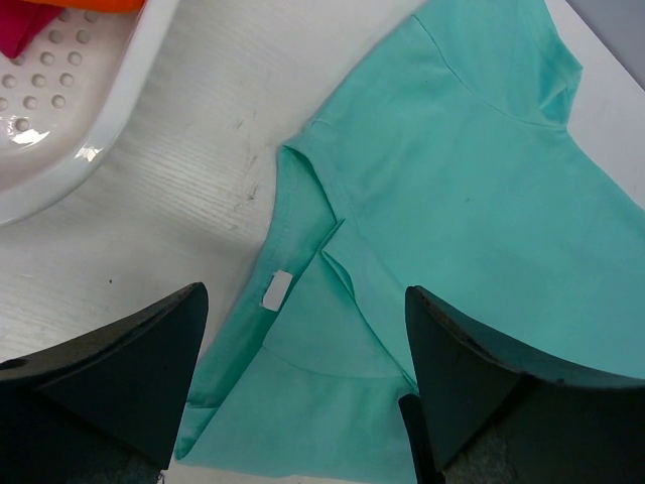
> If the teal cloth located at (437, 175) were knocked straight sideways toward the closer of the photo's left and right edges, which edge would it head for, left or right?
Right.
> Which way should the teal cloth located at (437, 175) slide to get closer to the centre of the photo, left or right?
Left.
